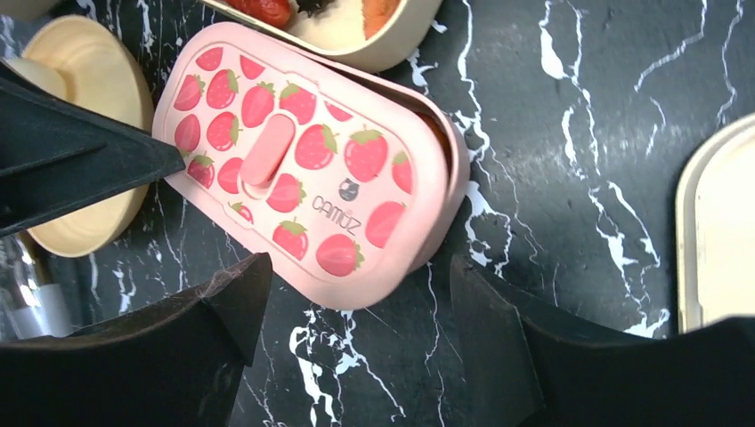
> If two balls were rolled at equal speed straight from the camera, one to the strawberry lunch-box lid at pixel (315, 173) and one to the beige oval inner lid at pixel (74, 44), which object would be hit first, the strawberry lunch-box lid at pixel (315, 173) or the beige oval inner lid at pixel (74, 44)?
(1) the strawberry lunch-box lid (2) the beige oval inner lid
1
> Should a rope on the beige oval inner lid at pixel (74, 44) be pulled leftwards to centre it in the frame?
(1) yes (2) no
2
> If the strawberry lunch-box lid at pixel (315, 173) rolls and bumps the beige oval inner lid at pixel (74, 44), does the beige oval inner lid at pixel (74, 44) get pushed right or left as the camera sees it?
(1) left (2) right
1
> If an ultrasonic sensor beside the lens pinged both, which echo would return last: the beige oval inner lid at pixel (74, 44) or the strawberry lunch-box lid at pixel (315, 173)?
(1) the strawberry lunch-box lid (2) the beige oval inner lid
2
